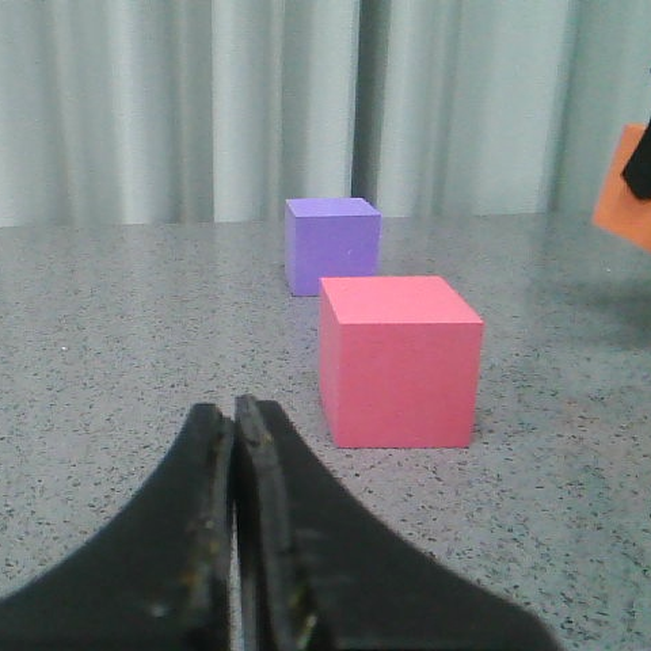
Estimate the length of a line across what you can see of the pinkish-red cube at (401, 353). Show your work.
Physical size ~ 8.0 cm
Opposite edges: (401, 277), (401, 446)
Apparent size = 446 - 277 = 169 px
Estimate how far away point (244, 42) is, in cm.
64.1
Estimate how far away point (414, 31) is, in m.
0.643
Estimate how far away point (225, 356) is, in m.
0.387
